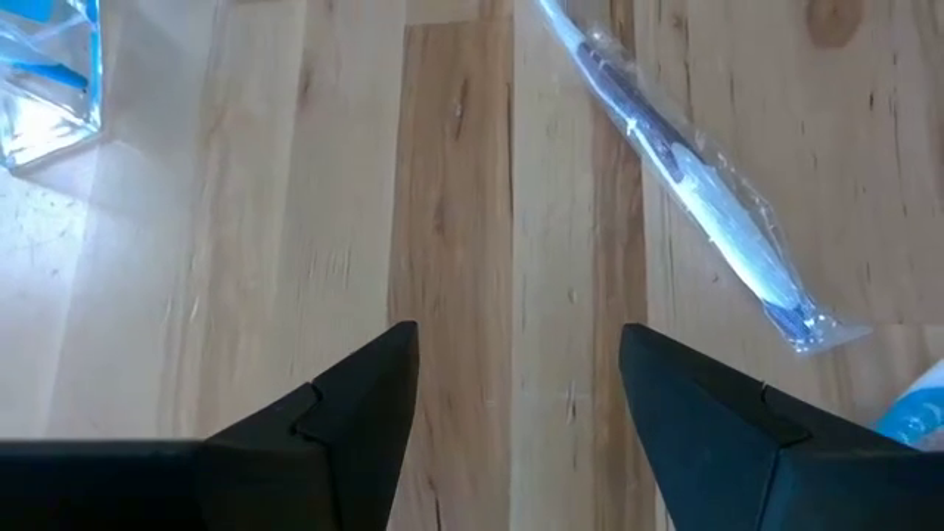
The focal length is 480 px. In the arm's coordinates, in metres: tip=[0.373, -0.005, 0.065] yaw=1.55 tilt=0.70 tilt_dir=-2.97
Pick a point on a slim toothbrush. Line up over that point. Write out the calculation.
Slim toothbrush: at (693, 179)
Where the gripper would land: (530, 377)
Gap right in the picture: about 0.055 m
Gap up in the picture: about 0.057 m
Picture right, in the arm's axes = (cos(yaw), sin(yaw)) = (cos(1.55), sin(1.55)) = (0.021, 1.000)
Picture up, in the arm's axes = (-sin(yaw), cos(yaw)) = (-1.000, 0.021)
Move = gap right * picture right + gap up * picture up = 0.055 * (0.021, 1.000) + 0.057 * (-1.000, 0.021) = (-0.056, 0.056) m
Goal = tip + move = (0.373, -0.005) + (-0.056, 0.056) = (0.317, 0.051) m
Length of the move = sqrt((-0.056)^2 + 0.056^2) = 0.079 m
Lined up already (within 0.02 m)? 0.079 >= 0.02, so no
